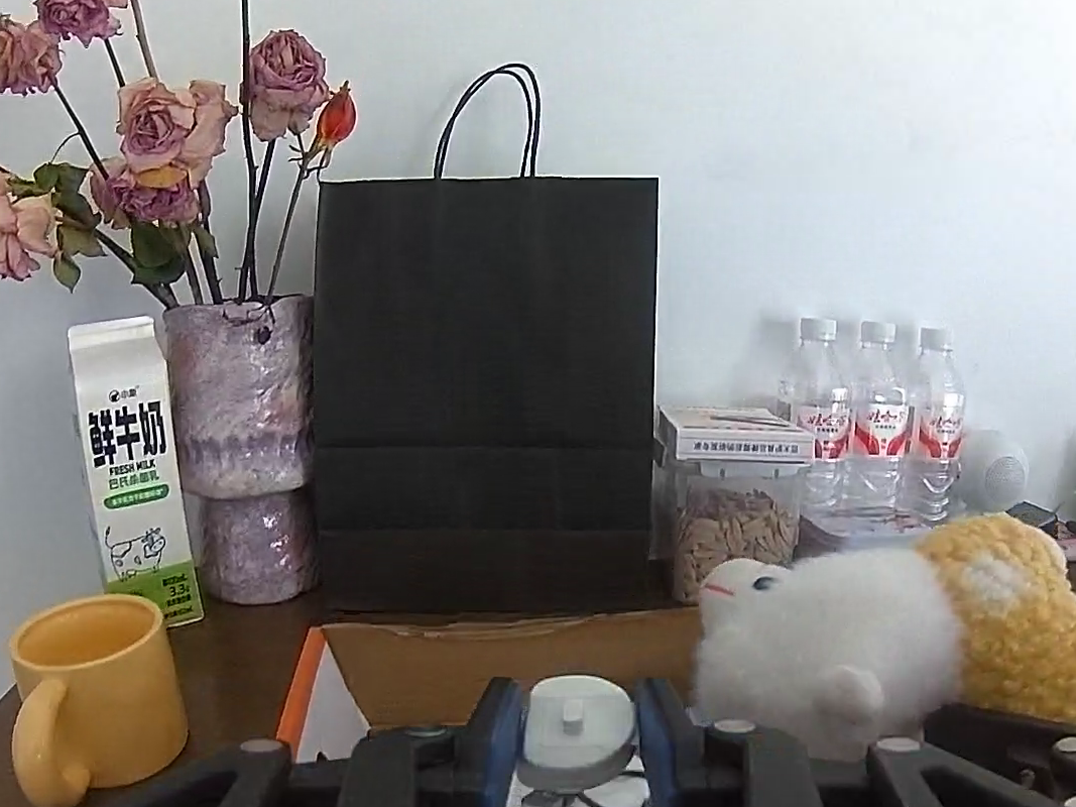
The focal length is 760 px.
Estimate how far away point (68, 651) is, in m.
0.365
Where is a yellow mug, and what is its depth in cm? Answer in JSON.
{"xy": [101, 718], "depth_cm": 31.8}
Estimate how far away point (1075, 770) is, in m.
0.124
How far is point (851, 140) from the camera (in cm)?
61.1
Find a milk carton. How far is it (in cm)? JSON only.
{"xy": [118, 367], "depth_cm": 45.6}
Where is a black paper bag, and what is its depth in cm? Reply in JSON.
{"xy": [482, 404], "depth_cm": 54.4}
